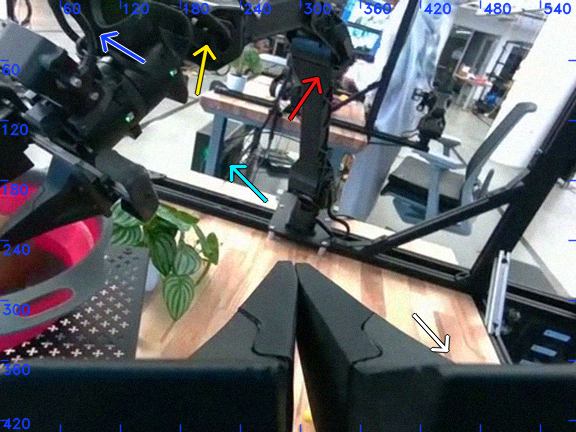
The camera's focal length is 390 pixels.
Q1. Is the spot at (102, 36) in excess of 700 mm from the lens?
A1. No.

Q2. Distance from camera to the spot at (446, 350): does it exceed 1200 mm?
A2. No.

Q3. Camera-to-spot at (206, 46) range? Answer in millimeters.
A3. 338

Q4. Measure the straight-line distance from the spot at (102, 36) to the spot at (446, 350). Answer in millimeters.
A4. 625

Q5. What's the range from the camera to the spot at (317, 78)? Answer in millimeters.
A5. 587

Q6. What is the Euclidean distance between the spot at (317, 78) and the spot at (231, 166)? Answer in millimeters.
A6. 1743

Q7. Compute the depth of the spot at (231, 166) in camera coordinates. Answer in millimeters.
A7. 2285

